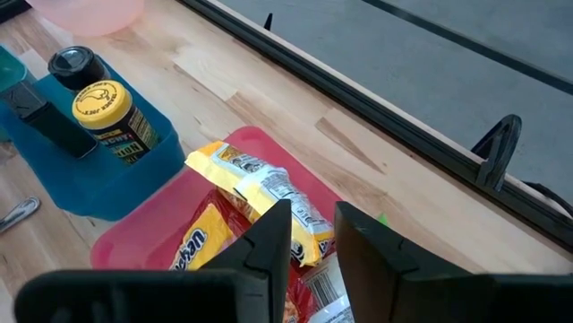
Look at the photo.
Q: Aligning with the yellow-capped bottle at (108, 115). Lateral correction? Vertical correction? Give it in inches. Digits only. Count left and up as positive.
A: (6.6, 0.2)
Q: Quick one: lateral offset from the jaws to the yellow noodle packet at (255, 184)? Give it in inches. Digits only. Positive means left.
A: 1.3
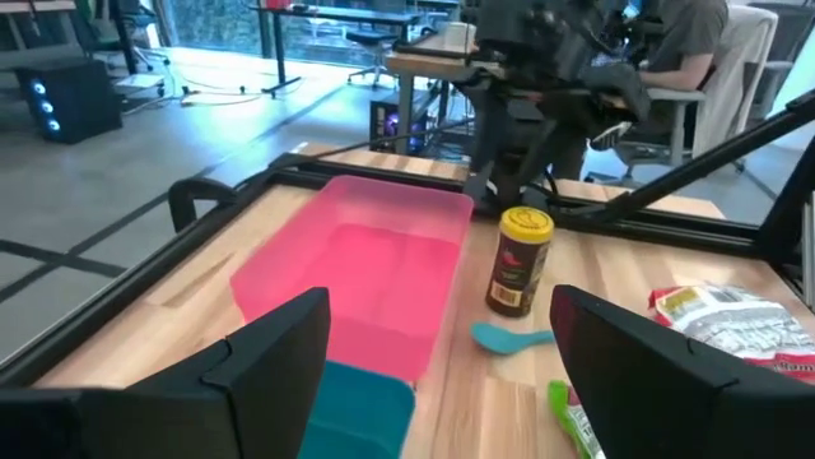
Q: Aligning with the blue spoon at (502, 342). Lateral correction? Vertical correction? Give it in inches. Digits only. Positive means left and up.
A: (-3.0, -7.0)
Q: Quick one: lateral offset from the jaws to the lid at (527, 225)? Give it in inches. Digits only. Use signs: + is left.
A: -3.9
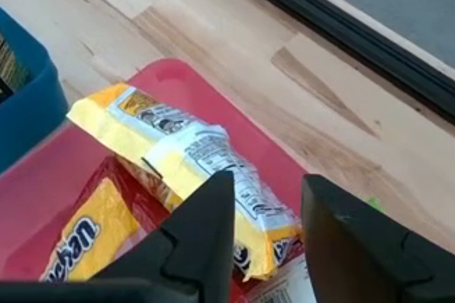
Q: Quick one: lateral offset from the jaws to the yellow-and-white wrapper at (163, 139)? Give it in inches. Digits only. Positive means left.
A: 1.6
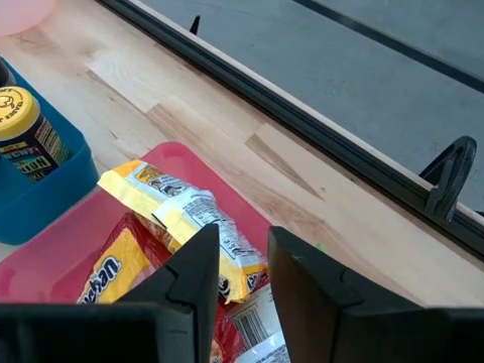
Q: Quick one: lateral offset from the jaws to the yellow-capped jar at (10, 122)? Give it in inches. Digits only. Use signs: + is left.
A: 6.6
